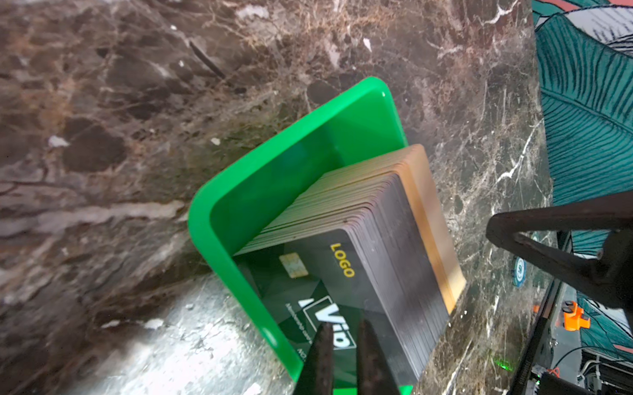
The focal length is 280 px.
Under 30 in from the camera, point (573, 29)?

yep

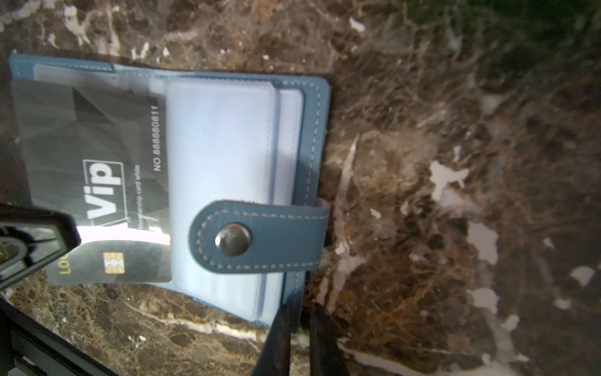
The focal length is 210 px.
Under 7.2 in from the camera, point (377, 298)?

yep

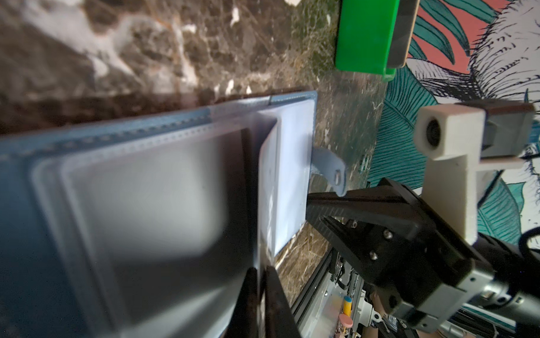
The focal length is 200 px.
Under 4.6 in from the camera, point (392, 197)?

nope

